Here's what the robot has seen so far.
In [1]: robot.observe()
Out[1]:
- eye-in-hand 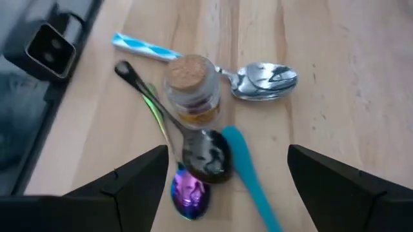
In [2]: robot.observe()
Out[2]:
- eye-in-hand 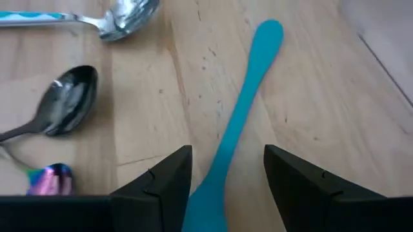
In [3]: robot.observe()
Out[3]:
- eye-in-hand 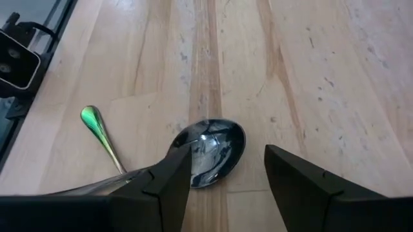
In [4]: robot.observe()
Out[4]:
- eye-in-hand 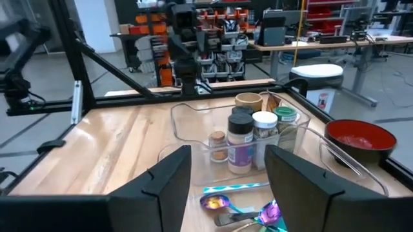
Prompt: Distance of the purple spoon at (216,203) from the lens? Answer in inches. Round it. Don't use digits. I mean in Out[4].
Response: Thirteen inches.

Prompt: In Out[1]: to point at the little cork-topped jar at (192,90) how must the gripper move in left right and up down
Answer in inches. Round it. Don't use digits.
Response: Left one inch; up one inch.

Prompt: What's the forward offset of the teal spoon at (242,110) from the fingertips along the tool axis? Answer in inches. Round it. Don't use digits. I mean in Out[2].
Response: One inch.

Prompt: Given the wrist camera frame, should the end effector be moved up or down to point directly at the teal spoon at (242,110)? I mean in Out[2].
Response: Up.

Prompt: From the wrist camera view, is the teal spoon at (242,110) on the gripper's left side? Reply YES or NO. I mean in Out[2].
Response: NO.

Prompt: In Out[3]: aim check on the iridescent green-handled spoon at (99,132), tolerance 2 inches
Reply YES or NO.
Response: NO.

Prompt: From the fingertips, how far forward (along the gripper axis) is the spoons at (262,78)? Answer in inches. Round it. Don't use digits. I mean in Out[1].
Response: Three inches.

